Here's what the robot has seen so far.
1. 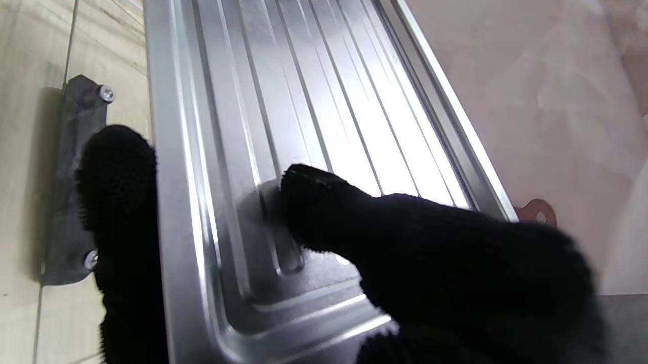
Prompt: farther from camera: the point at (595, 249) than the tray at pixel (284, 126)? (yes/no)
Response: yes

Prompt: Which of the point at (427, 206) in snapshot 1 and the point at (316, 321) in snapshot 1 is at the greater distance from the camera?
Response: point at (316, 321) in snapshot 1

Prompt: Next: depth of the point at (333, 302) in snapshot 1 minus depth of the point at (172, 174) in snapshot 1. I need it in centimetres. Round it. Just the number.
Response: 2

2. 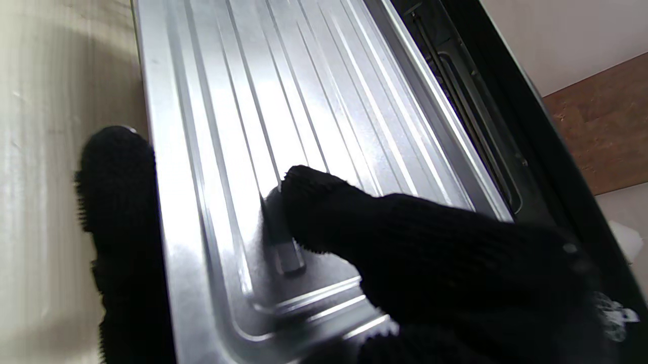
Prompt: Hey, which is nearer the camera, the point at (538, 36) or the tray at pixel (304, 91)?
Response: tray at pixel (304, 91)

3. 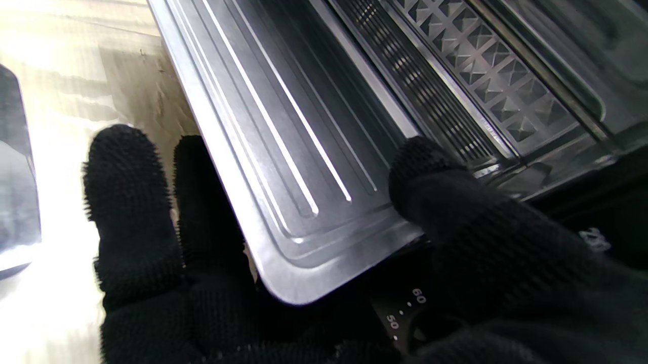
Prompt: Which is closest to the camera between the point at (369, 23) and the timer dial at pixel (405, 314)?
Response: timer dial at pixel (405, 314)

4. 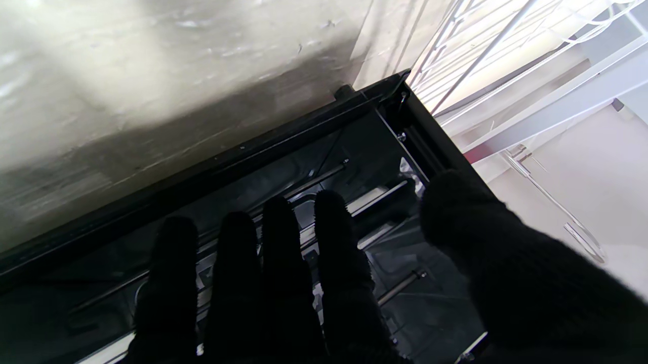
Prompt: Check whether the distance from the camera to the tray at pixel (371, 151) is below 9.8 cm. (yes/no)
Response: no

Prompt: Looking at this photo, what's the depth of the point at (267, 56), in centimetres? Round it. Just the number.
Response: 13

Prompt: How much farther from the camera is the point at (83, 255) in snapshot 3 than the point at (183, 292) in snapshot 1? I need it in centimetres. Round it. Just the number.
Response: 5

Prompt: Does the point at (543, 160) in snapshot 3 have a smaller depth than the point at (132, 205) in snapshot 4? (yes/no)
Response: no

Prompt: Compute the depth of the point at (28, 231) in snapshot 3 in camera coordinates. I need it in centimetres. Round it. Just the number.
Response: 11

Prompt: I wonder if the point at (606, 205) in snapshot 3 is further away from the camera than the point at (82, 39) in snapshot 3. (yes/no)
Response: no

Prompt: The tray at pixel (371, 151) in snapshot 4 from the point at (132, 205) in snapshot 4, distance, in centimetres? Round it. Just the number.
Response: 13

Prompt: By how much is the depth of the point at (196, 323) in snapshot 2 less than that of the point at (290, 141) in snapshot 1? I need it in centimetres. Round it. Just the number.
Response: 5

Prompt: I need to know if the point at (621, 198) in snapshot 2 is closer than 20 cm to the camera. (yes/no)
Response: no

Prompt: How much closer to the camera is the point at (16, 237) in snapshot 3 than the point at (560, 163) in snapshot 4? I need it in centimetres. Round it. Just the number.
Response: 46

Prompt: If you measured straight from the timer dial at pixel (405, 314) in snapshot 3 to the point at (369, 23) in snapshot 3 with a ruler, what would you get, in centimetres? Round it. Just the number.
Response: 29

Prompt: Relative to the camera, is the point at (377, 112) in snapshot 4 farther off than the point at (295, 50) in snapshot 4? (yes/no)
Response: yes

